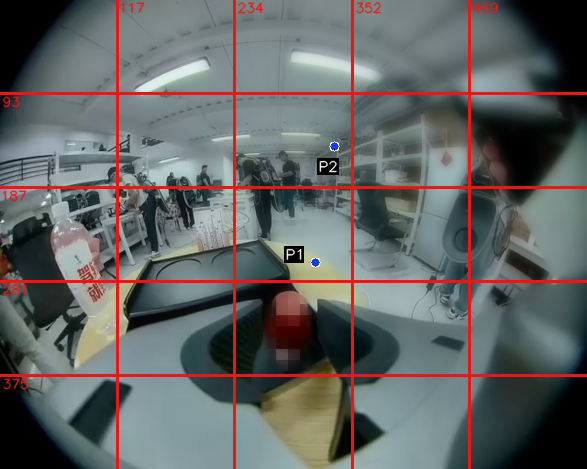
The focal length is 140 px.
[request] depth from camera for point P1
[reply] 0.35 m
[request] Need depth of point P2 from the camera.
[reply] 4.44 m
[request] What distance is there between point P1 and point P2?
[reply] 5.41 m
